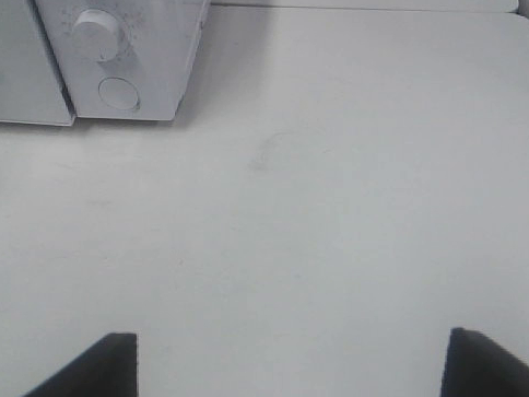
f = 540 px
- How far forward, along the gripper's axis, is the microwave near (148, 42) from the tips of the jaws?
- 37.9 cm.
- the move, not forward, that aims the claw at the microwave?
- 11.0 cm left, then 5.4 cm up.
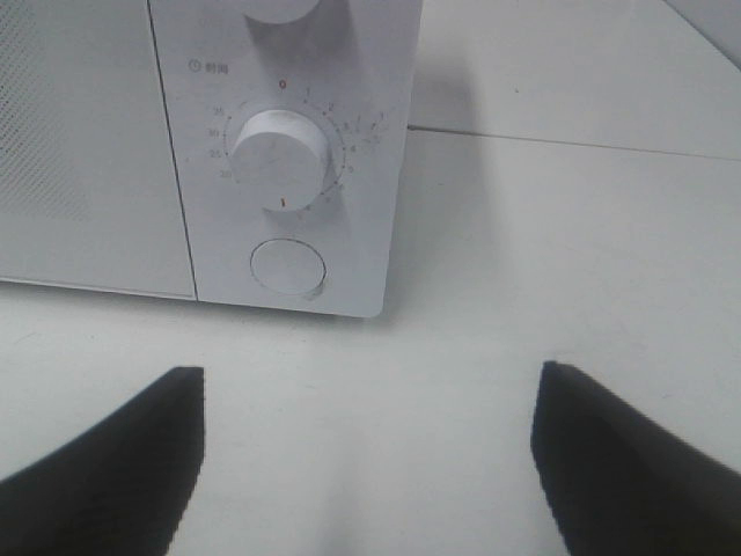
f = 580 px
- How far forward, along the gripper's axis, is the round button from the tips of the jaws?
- 15.1 cm.
